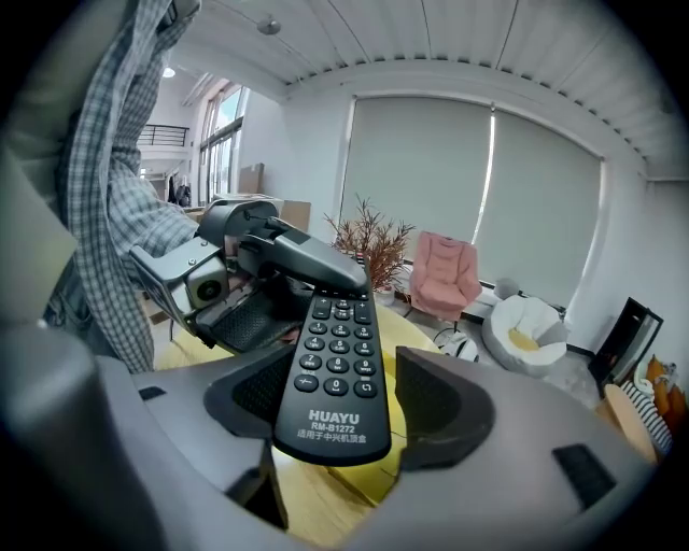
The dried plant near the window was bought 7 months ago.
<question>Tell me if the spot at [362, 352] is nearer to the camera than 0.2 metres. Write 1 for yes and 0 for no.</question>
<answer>1</answer>
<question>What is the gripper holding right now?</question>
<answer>A black remote control</answer>
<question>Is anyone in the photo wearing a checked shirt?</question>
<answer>Yes, on the left</answer>
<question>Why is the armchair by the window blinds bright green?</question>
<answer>The armchair by the blinds is actually pink, not green.</answer>
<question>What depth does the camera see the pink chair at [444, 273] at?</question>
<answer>1.54 metres</answer>
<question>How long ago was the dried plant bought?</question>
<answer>7 months ago</answer>
